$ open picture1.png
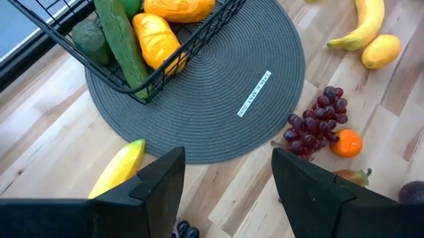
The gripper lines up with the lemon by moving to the right.
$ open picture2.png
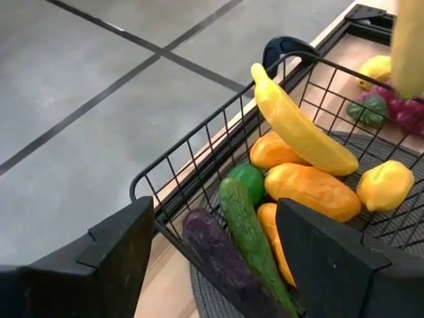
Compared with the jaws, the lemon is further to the right in the image.
